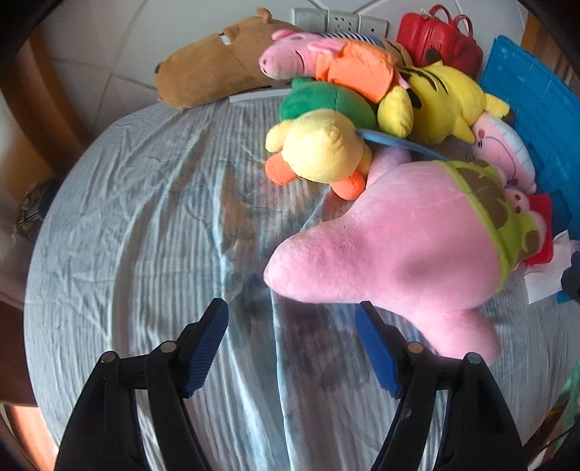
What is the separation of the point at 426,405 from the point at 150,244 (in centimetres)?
27.9

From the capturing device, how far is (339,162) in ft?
0.571

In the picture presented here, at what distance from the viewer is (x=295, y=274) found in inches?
6.53

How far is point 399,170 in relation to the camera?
0.528 feet

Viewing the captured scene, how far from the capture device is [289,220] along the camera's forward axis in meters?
0.238

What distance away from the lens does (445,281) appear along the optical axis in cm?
12.6

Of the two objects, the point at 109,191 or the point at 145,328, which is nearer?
the point at 145,328

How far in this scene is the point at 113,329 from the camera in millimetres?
181

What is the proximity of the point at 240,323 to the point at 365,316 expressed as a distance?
0.127 m

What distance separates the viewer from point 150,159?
0.289 m

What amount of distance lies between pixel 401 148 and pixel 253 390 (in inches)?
10.90

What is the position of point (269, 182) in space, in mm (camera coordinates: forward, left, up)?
(261, 25, 76)

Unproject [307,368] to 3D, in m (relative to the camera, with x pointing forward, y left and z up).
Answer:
(0.176, -0.016, -0.109)

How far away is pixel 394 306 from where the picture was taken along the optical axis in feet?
0.493

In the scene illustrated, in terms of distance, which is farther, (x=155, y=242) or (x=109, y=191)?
(x=109, y=191)

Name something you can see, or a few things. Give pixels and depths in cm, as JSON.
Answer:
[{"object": "striped grey-blue sheet", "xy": [145, 225], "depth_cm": 23.7}, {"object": "yellow duck", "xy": [323, 152], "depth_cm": 16.7}, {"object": "brown plush", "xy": [218, 69], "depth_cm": 26.2}]

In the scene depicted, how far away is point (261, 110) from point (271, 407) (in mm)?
414

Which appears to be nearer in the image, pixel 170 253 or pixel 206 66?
pixel 170 253
